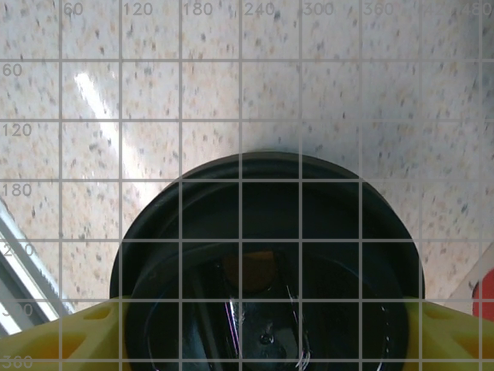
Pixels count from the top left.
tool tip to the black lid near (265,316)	9 mm
